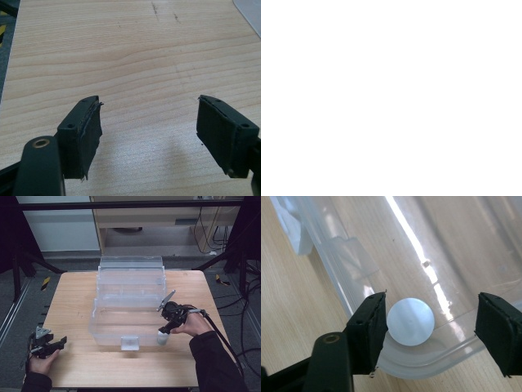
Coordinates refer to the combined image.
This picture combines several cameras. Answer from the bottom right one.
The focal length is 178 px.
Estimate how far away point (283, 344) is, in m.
0.197
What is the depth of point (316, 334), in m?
0.199
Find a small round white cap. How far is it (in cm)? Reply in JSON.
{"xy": [410, 320], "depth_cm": 14.9}
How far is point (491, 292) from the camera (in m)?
0.209
